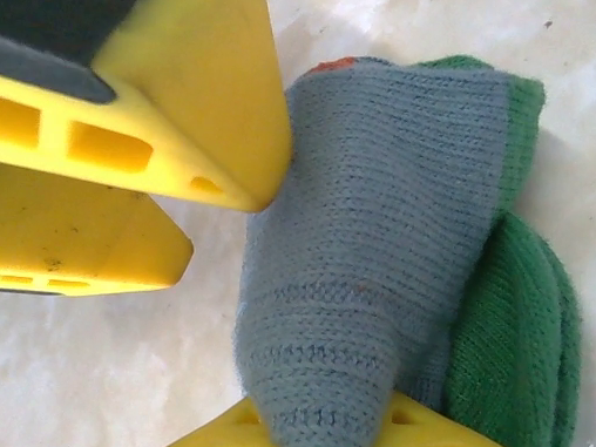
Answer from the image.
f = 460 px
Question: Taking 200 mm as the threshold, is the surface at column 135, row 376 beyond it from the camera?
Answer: No.

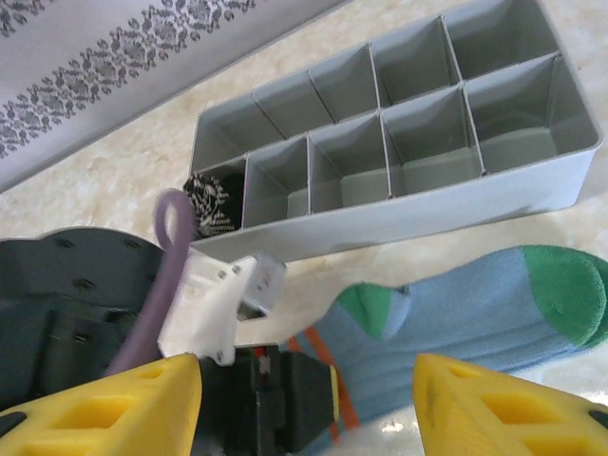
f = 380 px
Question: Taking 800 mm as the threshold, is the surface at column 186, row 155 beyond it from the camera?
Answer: No.

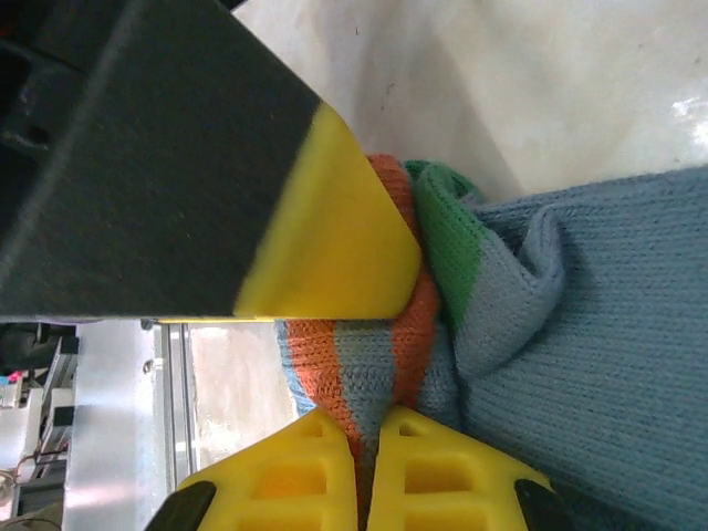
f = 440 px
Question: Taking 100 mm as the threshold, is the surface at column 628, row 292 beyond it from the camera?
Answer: No.

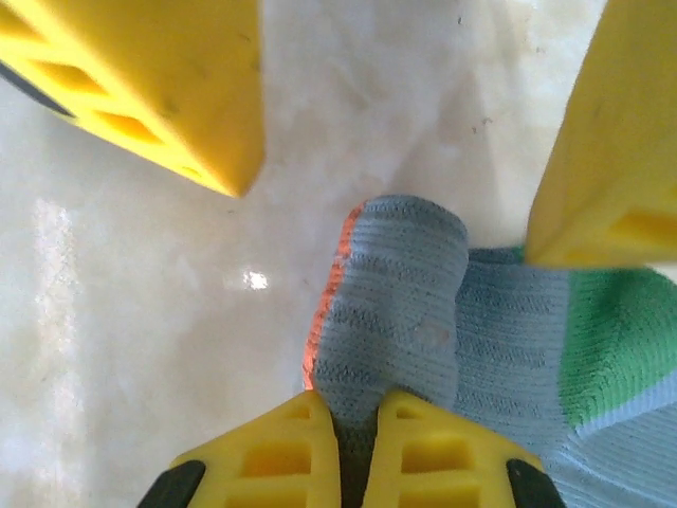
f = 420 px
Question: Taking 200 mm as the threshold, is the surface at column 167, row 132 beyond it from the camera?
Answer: No.

